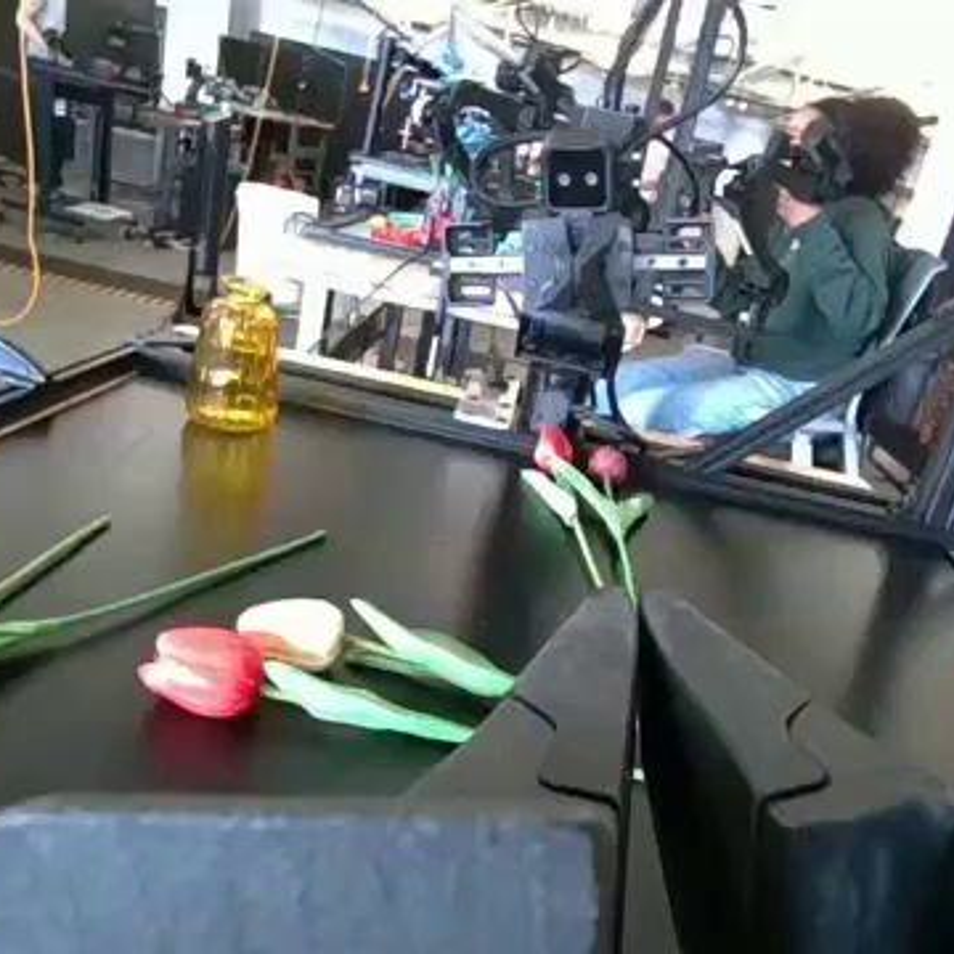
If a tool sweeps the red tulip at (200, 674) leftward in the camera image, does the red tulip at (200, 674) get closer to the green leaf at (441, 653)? no
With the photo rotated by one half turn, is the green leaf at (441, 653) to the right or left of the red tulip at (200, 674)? left
